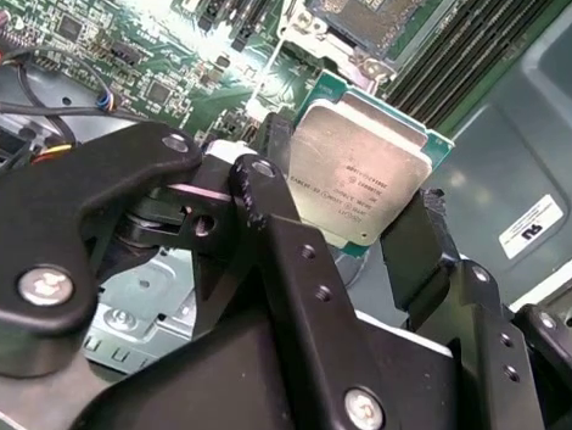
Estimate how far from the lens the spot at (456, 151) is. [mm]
284

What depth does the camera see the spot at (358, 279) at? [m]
0.318

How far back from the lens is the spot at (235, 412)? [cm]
6.3

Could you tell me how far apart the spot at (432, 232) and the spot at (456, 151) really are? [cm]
16.8

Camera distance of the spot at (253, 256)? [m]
0.092

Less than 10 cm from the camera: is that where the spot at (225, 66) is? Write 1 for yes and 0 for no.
0

